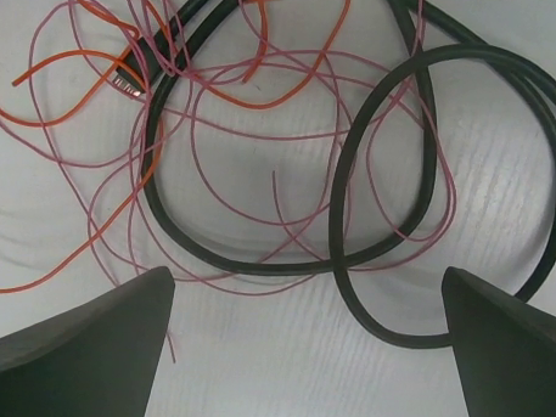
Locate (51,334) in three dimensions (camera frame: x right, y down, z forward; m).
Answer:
(-0.043, 0.024, 0.094)

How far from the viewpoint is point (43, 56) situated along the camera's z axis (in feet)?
0.746

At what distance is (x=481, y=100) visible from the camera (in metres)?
0.198

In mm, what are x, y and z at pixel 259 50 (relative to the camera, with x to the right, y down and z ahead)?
(-7, -68, 208)

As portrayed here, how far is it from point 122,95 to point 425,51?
0.135 metres

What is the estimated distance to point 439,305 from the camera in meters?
0.213

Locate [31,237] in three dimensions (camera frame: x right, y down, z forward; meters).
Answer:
(-0.121, 0.014, 0.242)

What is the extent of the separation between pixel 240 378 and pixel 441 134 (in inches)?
5.89

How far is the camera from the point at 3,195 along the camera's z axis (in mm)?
241

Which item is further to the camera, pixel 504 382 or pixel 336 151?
pixel 336 151

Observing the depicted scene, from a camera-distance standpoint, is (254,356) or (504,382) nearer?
(504,382)

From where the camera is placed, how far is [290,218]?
0.715 feet

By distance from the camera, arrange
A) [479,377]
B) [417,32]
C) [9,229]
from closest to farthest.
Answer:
[479,377]
[417,32]
[9,229]

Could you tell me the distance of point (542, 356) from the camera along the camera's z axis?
85 mm

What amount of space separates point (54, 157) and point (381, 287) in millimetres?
166

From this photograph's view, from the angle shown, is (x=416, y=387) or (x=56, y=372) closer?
(x=56, y=372)

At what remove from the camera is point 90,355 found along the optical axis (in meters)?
0.098

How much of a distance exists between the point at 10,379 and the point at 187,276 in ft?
0.519

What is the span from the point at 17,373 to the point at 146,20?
17.9cm

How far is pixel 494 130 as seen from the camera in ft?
0.651

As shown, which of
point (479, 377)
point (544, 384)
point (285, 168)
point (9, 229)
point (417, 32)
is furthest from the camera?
point (9, 229)

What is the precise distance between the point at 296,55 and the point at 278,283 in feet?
0.337

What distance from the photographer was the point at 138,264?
0.770 ft
